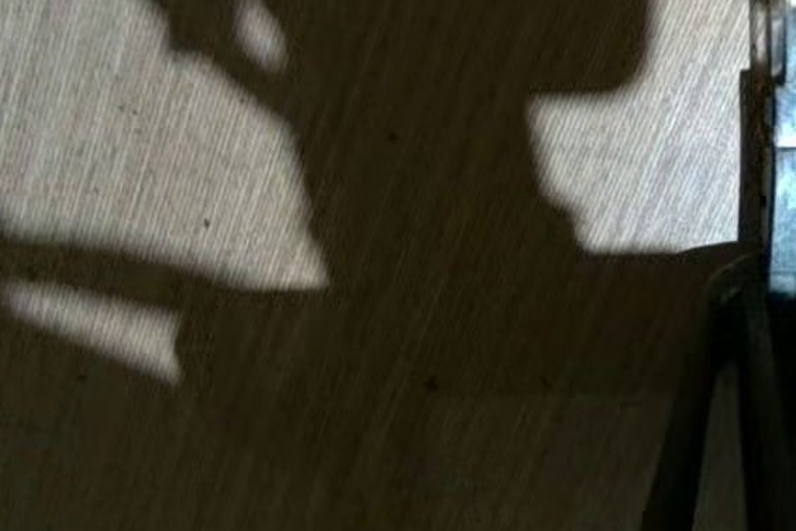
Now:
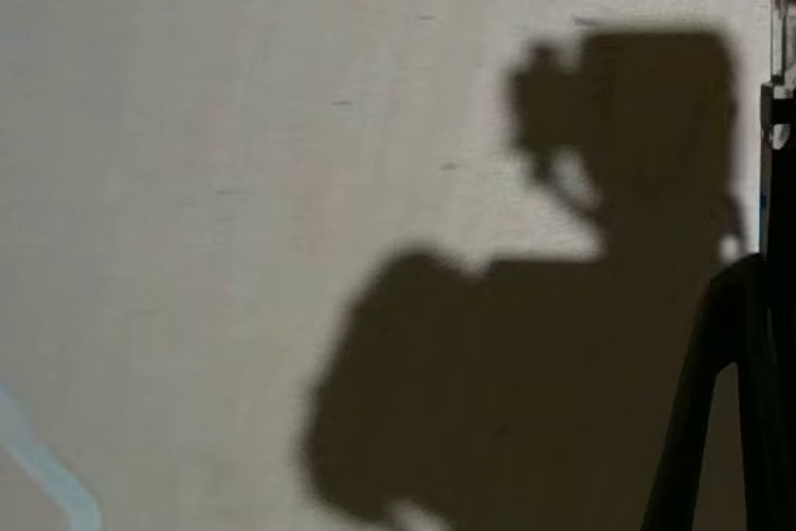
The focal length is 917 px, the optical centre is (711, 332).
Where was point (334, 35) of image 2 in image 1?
out of view
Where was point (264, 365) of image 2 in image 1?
out of view
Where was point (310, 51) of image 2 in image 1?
out of view
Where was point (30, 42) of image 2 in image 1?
out of view
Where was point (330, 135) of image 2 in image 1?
out of view
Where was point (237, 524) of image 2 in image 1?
out of view
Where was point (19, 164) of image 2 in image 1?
out of view
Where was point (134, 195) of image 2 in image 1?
out of view
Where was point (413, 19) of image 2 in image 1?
out of view
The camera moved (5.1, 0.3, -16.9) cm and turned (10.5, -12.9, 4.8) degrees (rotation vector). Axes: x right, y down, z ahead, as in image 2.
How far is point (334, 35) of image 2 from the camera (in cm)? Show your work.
Match in image 1: out of view, so can't triangulate
Estimated depth ≈ 31.5 cm
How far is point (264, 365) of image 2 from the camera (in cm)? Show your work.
Match in image 1: out of view, so can't triangulate
Estimated depth ≈ 33.2 cm
